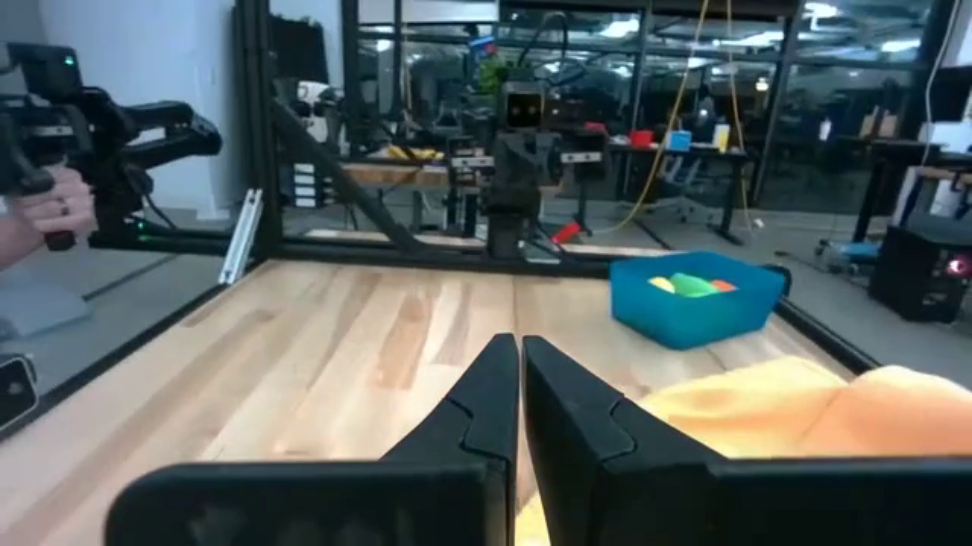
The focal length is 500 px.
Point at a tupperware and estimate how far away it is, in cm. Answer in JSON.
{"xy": [691, 299], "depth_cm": 50.9}
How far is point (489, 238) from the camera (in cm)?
74.4
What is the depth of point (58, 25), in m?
3.533
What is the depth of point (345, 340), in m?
0.509
